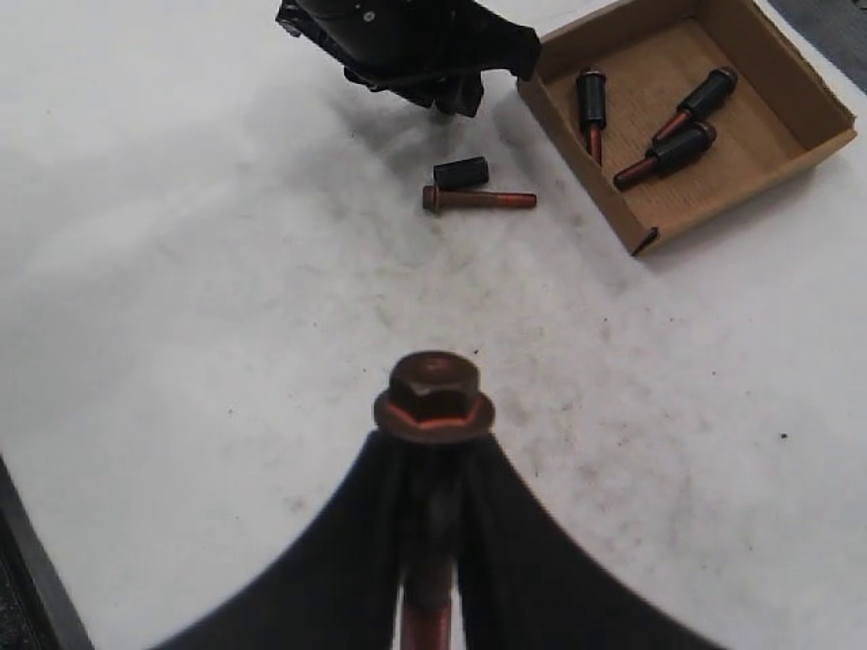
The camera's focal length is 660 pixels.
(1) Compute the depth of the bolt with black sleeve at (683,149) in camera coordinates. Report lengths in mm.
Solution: I'd say 429 millimeters.
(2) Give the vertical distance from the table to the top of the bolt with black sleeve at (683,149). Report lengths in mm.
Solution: Its top is 19 millimeters up.
